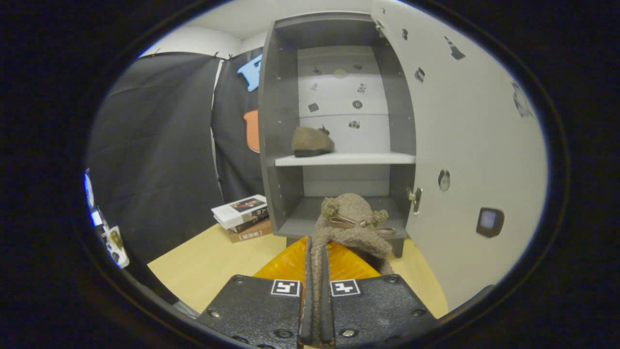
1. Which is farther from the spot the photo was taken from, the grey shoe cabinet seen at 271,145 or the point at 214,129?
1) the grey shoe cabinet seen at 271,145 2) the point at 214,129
2)
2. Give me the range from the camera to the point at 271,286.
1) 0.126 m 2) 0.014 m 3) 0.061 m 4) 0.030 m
3)
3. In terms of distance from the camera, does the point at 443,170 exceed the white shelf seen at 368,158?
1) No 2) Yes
1)
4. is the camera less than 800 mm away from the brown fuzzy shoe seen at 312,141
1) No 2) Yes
2)
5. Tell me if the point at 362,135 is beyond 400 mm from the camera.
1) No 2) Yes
2)
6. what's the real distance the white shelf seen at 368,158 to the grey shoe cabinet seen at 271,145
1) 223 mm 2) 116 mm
1)
